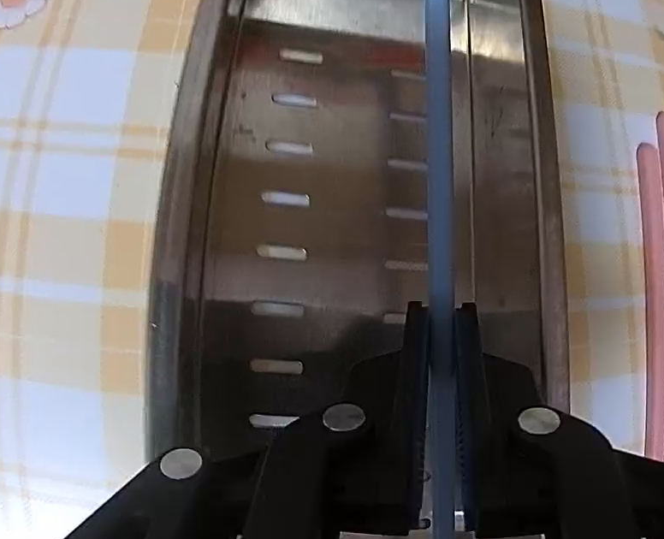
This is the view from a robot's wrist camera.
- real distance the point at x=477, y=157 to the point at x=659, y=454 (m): 0.130
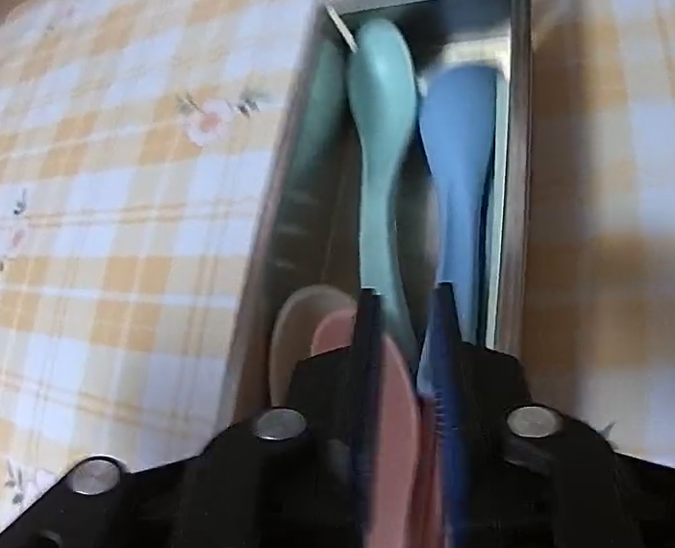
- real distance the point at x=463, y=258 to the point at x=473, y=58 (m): 0.099
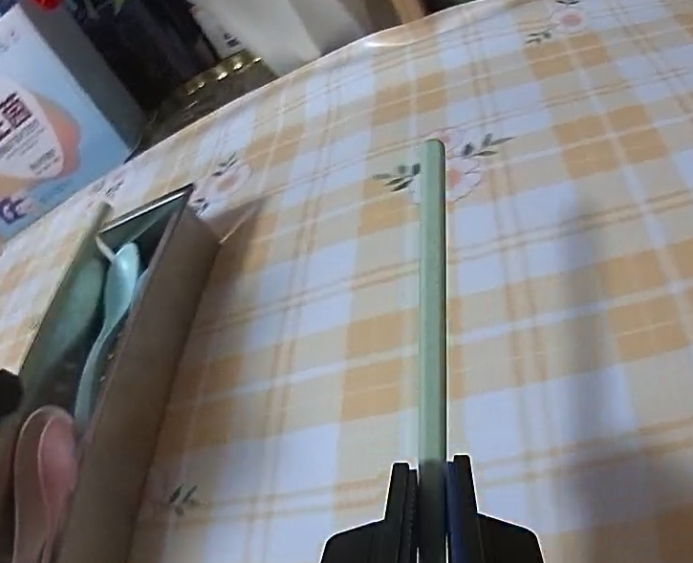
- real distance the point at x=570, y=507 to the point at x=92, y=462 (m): 0.182
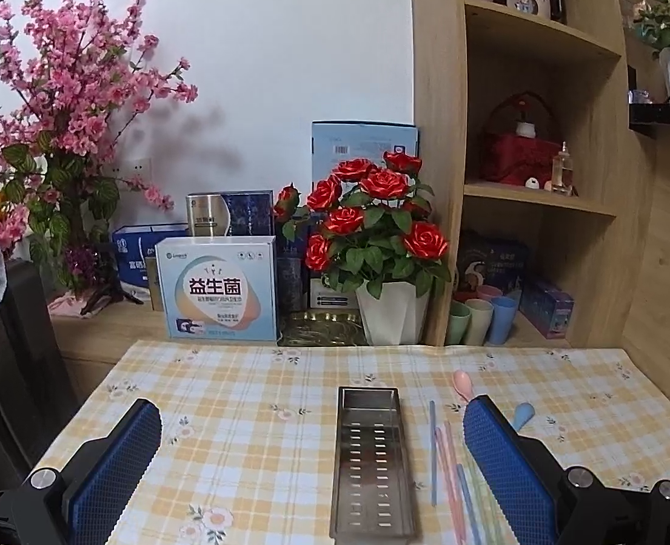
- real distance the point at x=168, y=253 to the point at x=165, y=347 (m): 0.210
